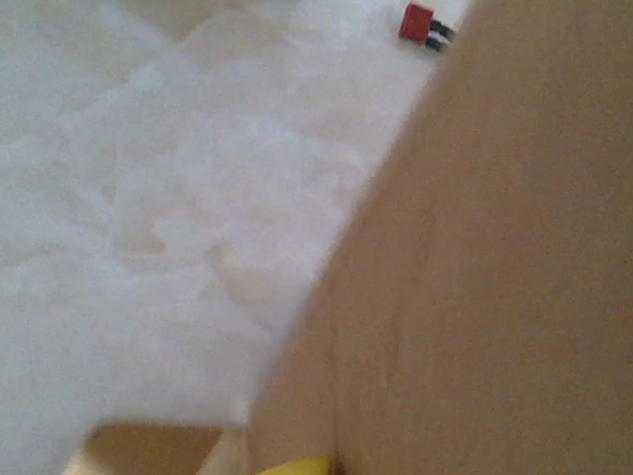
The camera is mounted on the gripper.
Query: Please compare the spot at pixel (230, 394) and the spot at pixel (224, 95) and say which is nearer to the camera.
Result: spot at pixel (230, 394)
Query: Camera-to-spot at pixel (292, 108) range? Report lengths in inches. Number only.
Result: 8.2
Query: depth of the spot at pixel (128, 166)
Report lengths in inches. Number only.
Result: 7.0
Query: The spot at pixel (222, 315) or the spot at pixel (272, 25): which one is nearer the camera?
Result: spot at pixel (222, 315)
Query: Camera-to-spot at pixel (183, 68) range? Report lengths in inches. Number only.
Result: 7.7
